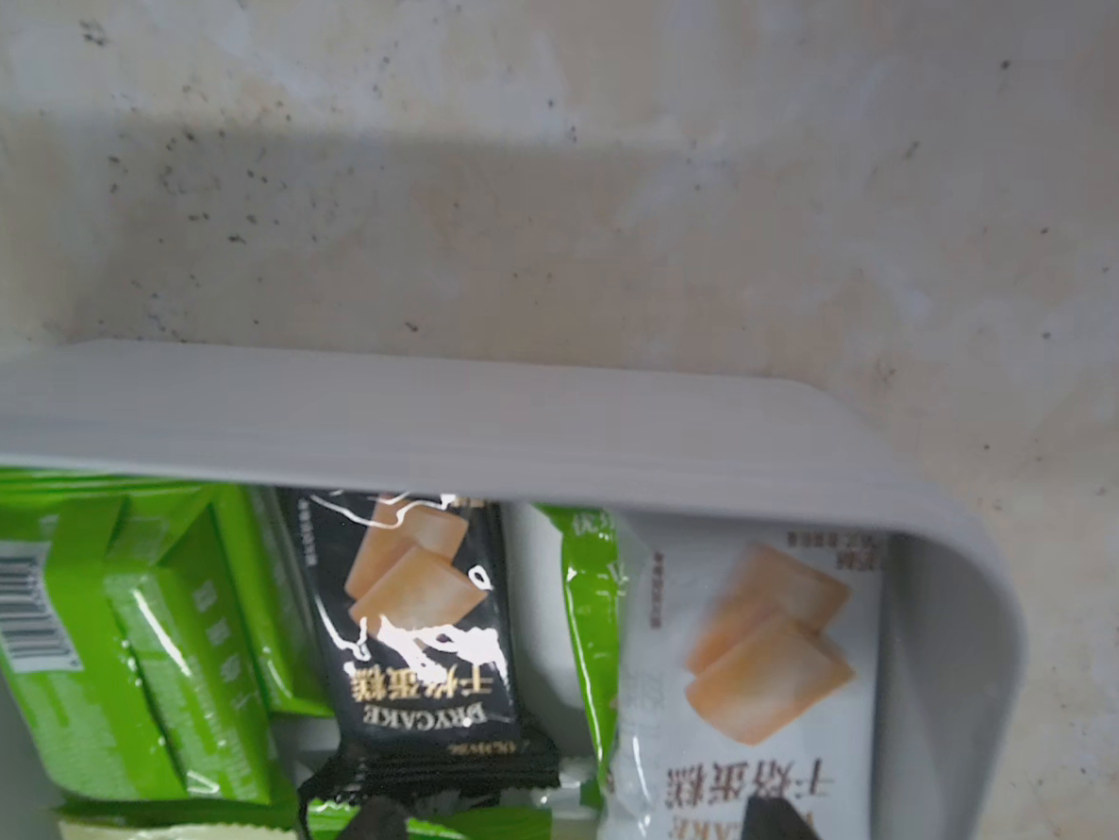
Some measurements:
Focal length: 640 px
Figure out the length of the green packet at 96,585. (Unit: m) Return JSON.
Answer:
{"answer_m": 0.061}
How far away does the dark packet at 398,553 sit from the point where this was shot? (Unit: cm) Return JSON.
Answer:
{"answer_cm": 12.5}
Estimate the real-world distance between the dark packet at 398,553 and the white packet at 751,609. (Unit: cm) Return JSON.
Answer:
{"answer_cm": 6.7}
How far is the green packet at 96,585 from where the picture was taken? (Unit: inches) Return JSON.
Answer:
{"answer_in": 4.5}
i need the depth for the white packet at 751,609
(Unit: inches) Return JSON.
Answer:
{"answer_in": 4.1}
